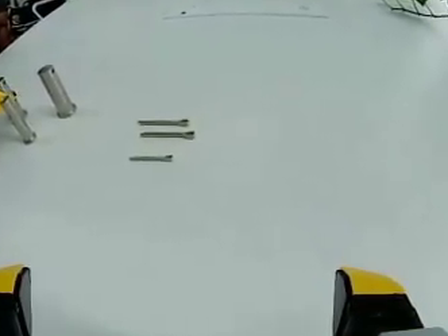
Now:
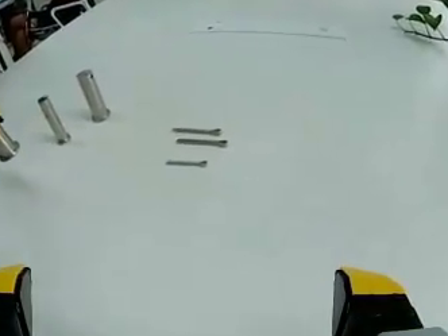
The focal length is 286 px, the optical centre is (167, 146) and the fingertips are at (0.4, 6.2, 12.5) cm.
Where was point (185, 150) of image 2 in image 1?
[150, 144]
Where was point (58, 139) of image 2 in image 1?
[23, 139]
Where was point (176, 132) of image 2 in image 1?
[141, 125]
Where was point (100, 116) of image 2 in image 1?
[66, 112]
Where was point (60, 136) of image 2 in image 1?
[25, 136]
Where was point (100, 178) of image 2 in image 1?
[62, 178]
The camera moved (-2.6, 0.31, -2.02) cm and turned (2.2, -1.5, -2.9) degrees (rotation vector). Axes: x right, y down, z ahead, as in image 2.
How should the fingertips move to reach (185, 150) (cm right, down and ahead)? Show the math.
Same point in image 1: (150, 144)
Lens distortion: small
With the camera's turn undone = (150, 144) rotated by (-2.2, 1.5, 2.9) degrees = (157, 154)
Shift in x = 157 − 185 = -28 px
Pixels from centre = 157 − 167 = -10 px
Depth = (focal length × move right − pixels from centre × move ahead) / shift = (286 × (-2.6) − (-10) × (-2.02)) / (-28) = (-743.6 − 20.2) / (-28) = -763.8 / (-28) = 27.3 cm
Right of the camera = (x − centre x) × depth / focal length = (185 − 167) × 27.3 / 286 = 1.7 cm
Down from the camera = (y − centre y) × depth / focal length = (150 − 146) × 27.3 / 286 = 0.4 cm
Offset = (right, down, depth) − fingertips = (1.7, 0.4, 27.3) − (0.4, 6.2, 12.5) = (1.3, -5.8, 14.8) cm
Between the fingers? no
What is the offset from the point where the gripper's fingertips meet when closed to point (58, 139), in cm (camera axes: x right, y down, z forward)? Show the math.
Same point in image 1: (23, 139)
Lens distortion: too large to triangulate
Depth ≈ 33.0 cm
Right of the camera ≈ -13.2 cm
Down from the camera ≈ -0.9 cm
Offset = (right, down, depth) − fingertips = (-13.2, -0.9, 33.0) − (0.4, 6.2, 12.5) = (-13.6, -7.1, 20.5) cm
Between the fingers? no
